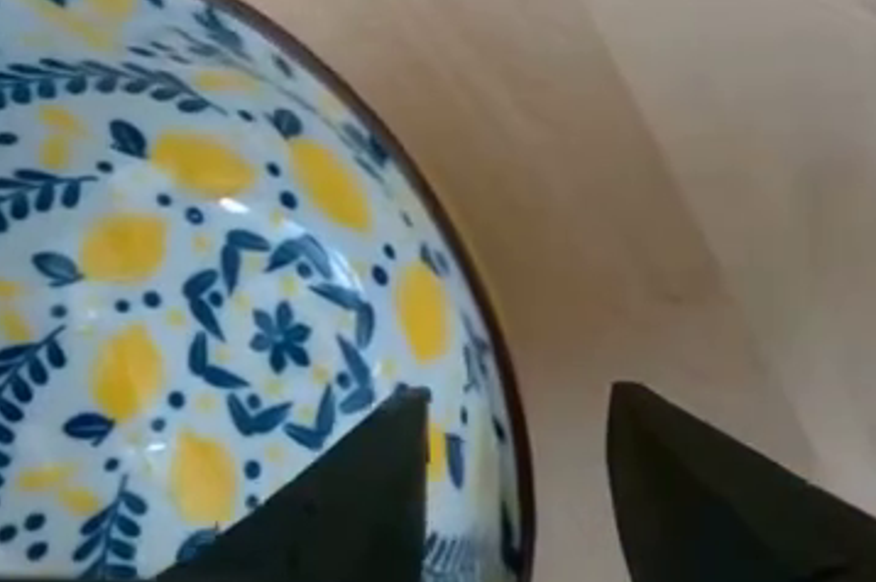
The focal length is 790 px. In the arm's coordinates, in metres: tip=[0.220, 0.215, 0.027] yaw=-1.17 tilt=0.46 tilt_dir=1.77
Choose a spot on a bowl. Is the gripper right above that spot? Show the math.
Bowl: pixel (133, 272)
Going straight down, the gripper lands at: (579, 335)
Error right in the picture ≈ -0.076 m
Error up in the picture ≈ 0.008 m
Picture right, in the arm's axes = (cos(yaw), sin(yaw)) = (cos(-1.17), sin(-1.17)) = (0.390, -0.921)
Picture up, in the arm's axes = (-sin(yaw), cos(yaw)) = (0.921, 0.390)
Move = error right × picture right + error up × picture up = -0.076 × (0.390, -0.921) + 0.008 × (0.921, 0.390) = (-0.022, 0.073) m
Goal = tip + move = (0.220, 0.215) + (-0.022, 0.073) = (0.198, 0.288) m
Length of the move = √((-0.022)² + 0.073²) = 0.076 m
Lined up (within 0.02 m)? 0.076 ≥ 0.02, so no
